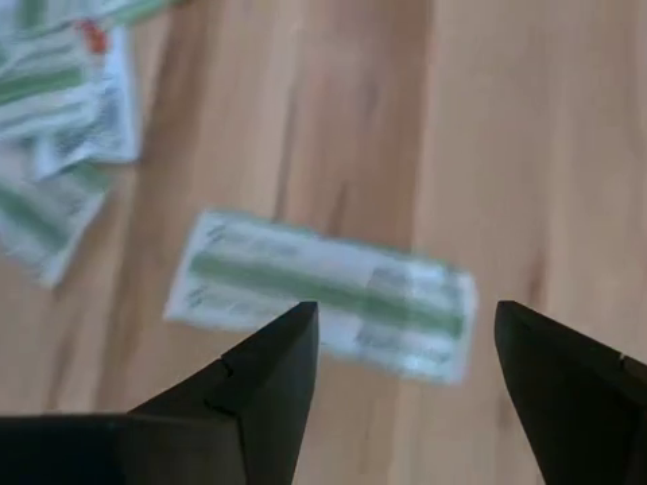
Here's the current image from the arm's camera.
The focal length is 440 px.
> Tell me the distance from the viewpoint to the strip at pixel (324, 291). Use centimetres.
13.4cm
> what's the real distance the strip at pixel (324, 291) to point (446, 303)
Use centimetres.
3.8cm
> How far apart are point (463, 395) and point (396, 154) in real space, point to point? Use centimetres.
7.7cm
